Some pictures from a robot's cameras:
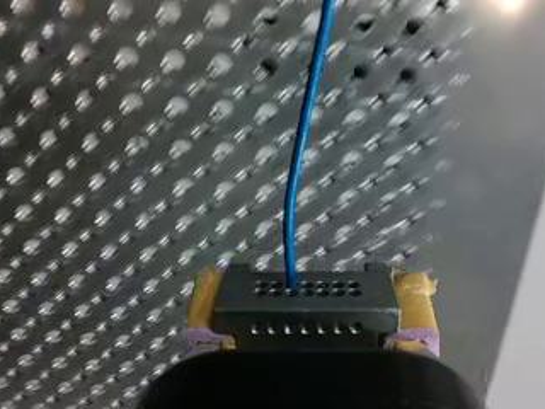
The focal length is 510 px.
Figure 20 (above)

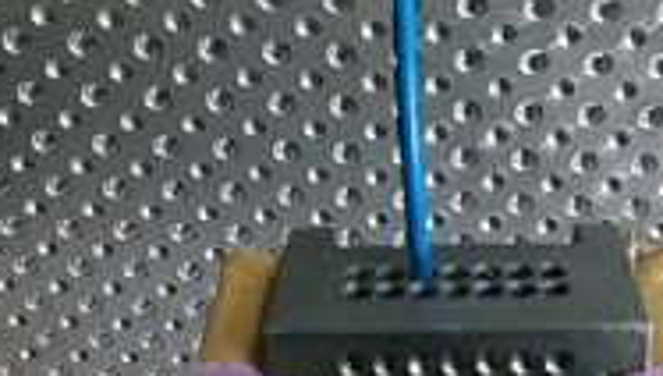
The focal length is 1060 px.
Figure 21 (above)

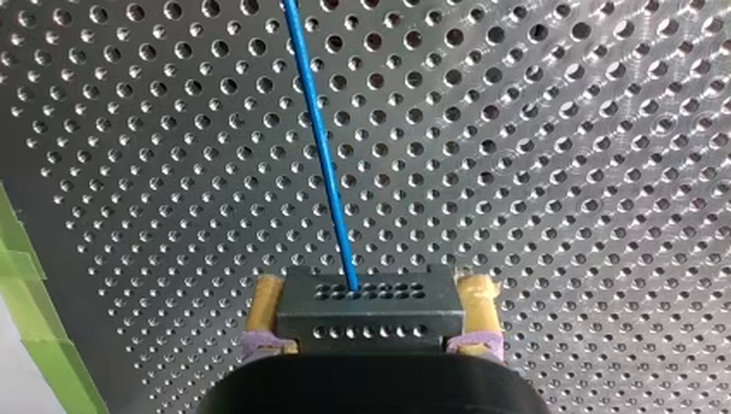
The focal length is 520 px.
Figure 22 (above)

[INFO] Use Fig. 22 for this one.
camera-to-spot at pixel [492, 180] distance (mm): 302
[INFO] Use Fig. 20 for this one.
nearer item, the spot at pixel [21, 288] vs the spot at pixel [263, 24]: spot at pixel [263, 24]
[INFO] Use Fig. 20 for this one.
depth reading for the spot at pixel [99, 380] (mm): 313
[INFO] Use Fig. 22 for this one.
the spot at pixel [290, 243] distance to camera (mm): 340
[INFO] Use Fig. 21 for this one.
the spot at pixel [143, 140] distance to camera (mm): 364
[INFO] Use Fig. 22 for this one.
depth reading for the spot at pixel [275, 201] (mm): 322
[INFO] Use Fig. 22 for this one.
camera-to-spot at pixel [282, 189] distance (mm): 316
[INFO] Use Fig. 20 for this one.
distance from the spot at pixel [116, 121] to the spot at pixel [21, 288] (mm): 116
